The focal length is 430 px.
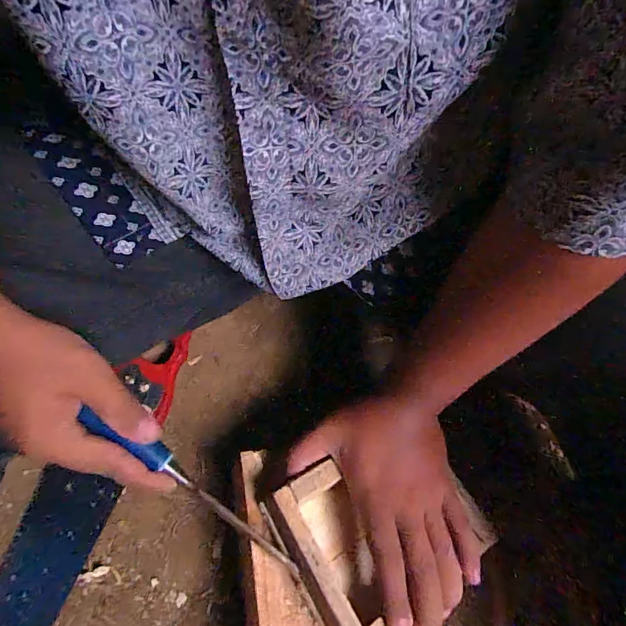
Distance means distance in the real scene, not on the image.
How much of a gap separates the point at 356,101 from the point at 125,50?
0.114 m

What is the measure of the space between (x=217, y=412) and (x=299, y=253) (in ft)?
0.746

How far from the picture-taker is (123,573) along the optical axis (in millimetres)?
371

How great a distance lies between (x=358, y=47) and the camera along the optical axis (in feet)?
0.588

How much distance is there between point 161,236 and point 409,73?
0.710ft

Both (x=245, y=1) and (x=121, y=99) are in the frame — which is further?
(x=121, y=99)

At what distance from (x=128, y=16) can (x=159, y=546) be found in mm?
392

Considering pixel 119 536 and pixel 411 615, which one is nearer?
pixel 411 615

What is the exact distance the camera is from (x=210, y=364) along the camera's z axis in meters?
0.472

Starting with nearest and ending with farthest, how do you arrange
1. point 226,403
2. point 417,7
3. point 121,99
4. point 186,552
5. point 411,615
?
point 417,7 → point 121,99 → point 411,615 → point 186,552 → point 226,403

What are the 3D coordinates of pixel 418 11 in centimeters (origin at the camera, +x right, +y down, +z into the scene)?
(4.3, -12.3, 17.5)

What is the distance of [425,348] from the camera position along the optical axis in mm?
335

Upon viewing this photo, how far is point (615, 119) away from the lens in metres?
0.174

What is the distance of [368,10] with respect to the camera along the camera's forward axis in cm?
16.5

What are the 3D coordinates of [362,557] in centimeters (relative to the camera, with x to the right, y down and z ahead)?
(3.9, 19.2, 33.9)

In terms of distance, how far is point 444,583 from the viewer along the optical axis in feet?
1.016

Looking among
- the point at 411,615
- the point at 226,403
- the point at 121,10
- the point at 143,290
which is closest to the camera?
the point at 121,10

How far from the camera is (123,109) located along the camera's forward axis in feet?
0.742

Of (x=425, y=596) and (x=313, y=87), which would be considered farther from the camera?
(x=425, y=596)

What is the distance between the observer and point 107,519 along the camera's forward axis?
15.24 inches

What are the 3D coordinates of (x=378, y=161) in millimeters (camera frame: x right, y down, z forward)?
(37, -85, 241)

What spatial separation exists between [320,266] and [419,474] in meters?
0.179

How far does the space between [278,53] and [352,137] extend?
56 mm
